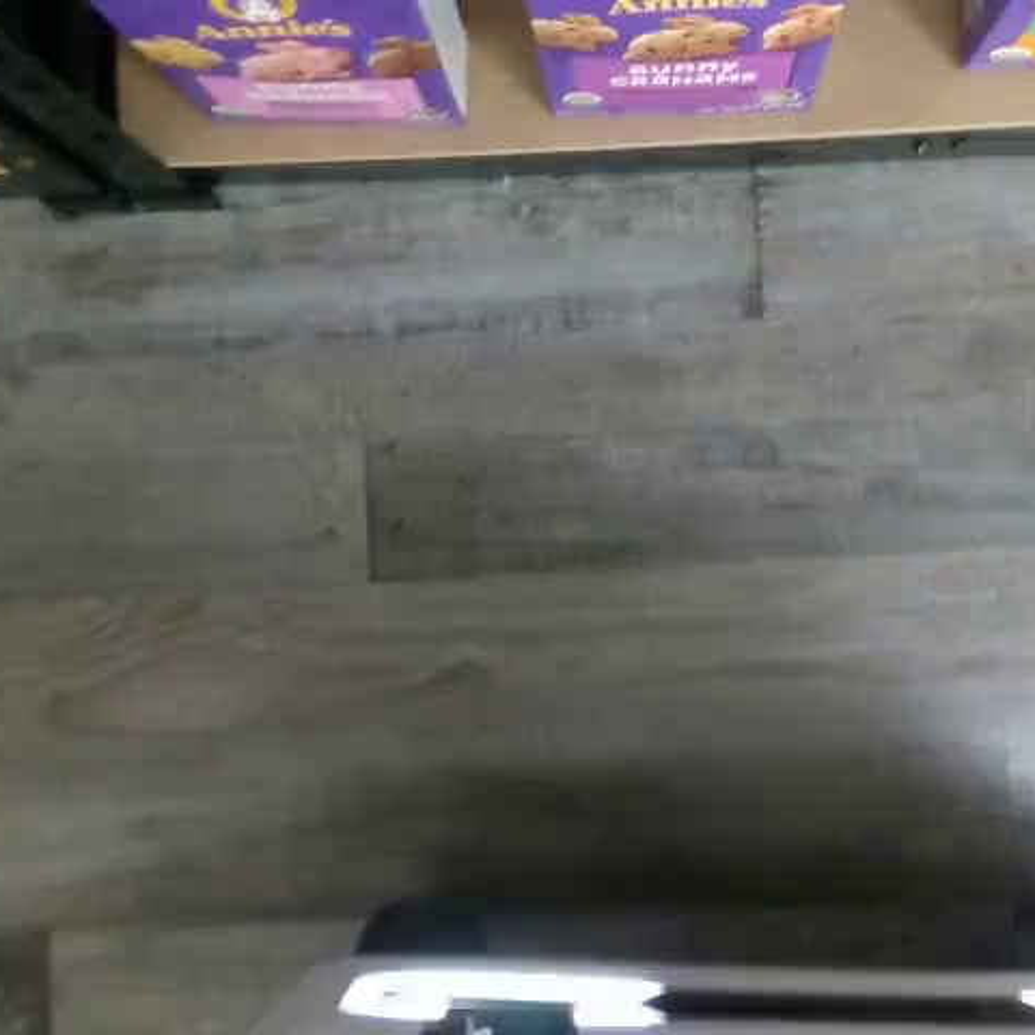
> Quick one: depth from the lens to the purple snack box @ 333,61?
60.3 centimeters
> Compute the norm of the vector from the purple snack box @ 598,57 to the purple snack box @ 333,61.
12.3 centimeters
